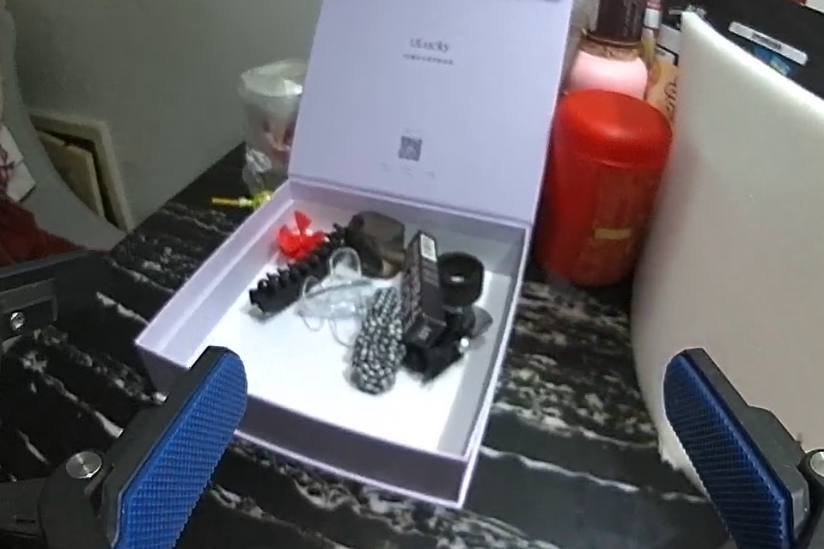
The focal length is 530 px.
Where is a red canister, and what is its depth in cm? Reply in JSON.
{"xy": [607, 151], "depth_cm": 38.6}
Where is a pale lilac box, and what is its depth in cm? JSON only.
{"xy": [440, 39], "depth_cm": 43.9}
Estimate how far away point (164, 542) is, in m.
0.067
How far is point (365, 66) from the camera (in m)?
0.452
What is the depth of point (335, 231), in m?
0.445
